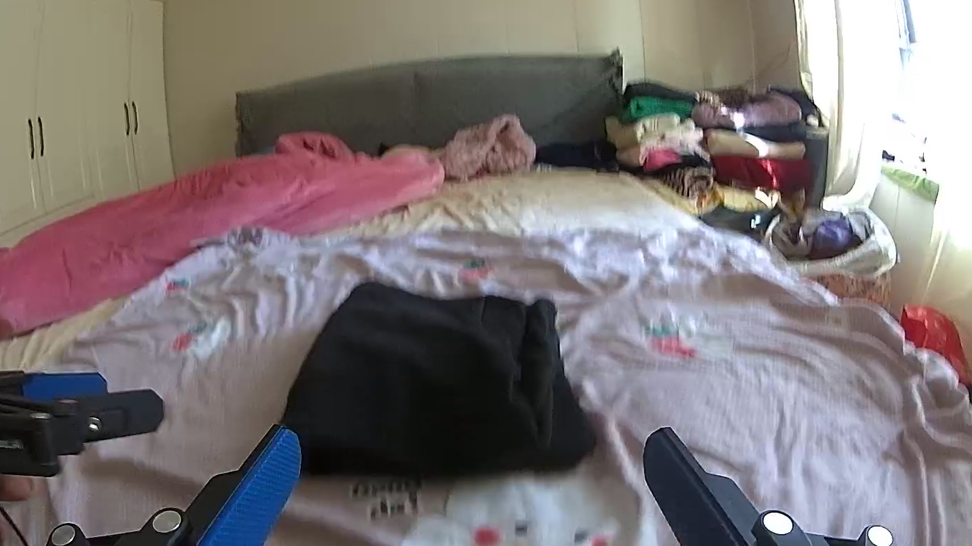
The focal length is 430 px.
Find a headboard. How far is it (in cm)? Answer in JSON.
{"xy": [562, 99], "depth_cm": 191.2}
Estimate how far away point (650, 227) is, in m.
0.86
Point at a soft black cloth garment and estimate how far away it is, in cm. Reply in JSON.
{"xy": [411, 384], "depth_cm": 27.0}
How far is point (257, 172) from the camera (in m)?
1.08
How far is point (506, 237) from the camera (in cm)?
71.1
